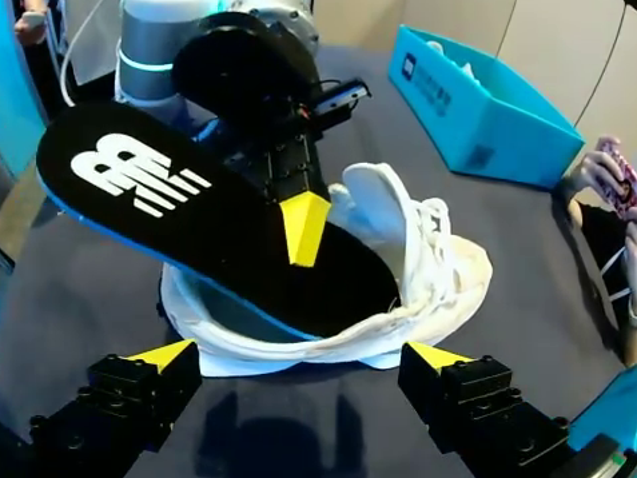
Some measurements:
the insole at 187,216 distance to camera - 10cm
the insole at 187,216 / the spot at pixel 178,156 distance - 3cm
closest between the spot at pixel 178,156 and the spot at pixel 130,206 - the spot at pixel 130,206
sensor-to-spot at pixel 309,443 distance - 18cm
